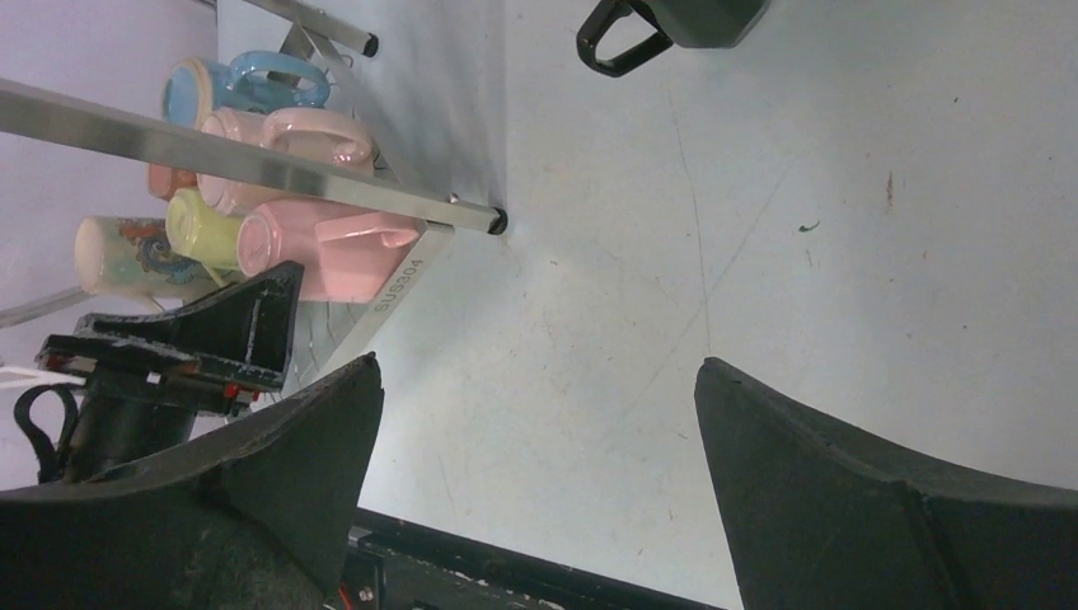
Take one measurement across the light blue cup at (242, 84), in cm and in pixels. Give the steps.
True size: about 13.7 cm
Endpoints: (162, 98), (322, 71)
Size in the image = sqrt((322 - 162)^2 + (98 - 71)^2) = 162 px
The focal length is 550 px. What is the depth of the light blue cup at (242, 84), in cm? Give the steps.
Distance from the camera = focal length * true size / size in the image = 550 * 13.7 / 162 = 46.5 cm
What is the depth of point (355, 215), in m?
0.401
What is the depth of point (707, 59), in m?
0.371
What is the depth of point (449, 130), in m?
0.507
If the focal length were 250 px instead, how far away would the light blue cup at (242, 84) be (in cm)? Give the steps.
Distance from the camera = focal length * true size / size in the image = 250 * 13.7 / 162 = 21.1 cm
